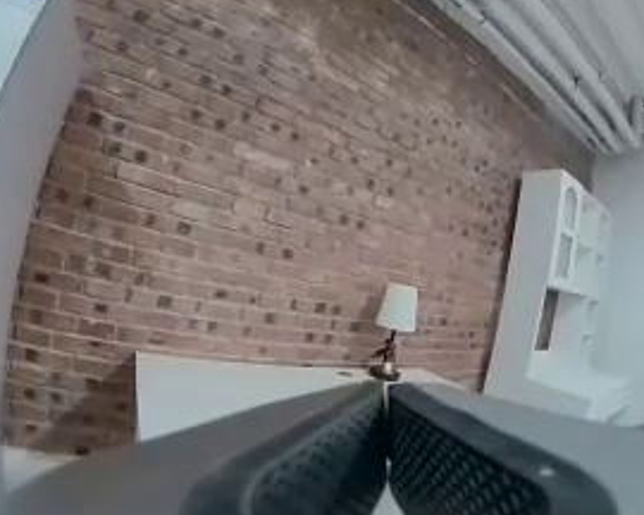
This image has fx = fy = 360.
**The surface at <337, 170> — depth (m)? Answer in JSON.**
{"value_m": 1.34}

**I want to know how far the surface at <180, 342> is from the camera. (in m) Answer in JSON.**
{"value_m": 1.14}

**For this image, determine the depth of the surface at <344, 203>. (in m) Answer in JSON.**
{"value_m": 1.38}

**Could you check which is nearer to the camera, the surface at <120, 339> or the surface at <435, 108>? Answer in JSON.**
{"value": "surface at <120, 339>"}

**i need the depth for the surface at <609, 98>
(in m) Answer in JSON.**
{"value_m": 1.71}

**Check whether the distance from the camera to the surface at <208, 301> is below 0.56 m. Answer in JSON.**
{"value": false}

